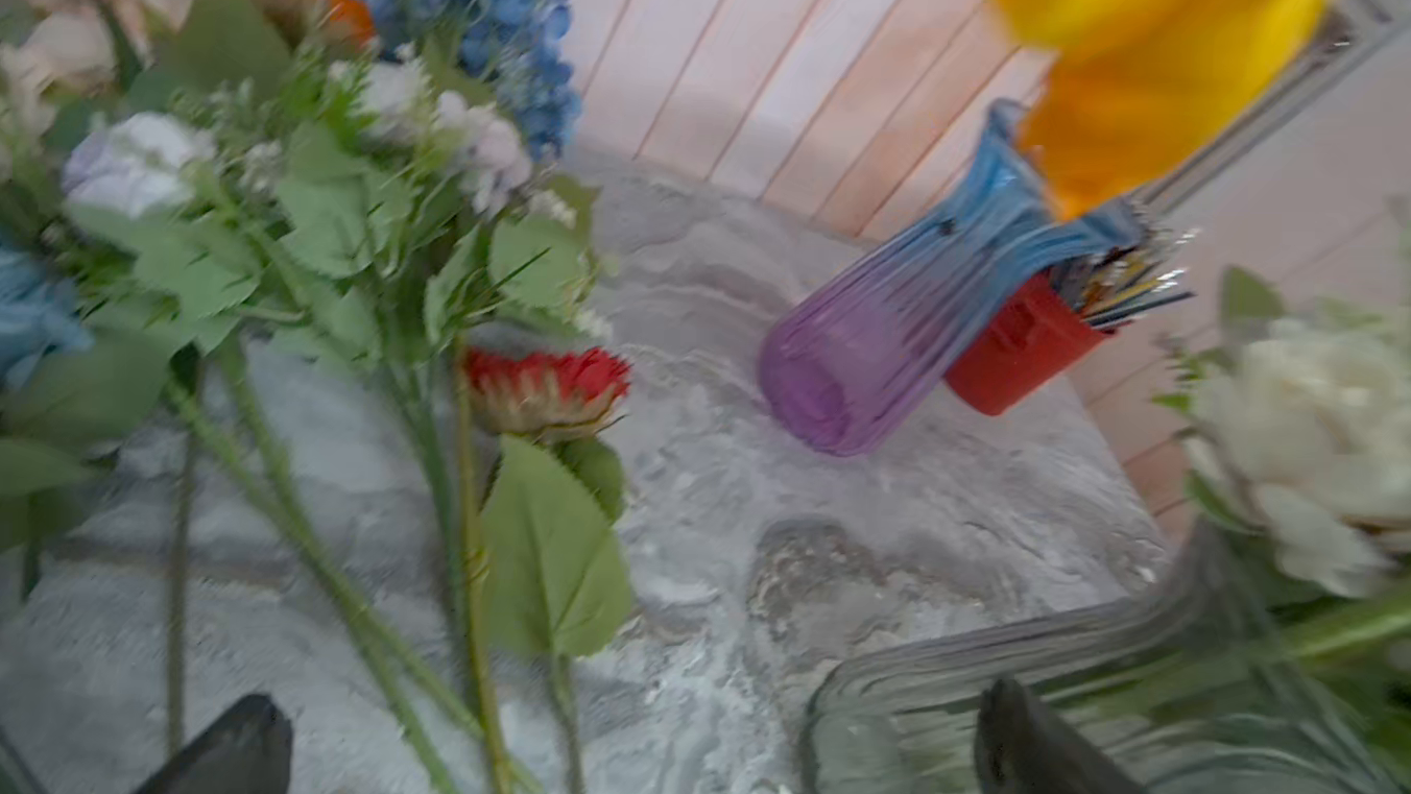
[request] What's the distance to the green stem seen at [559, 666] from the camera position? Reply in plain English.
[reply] The camera is 305 millimeters from the green stem seen at [559, 666].
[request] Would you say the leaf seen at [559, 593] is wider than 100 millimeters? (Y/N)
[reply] N
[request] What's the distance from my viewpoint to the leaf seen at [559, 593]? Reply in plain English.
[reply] Approximately 313 millimeters.
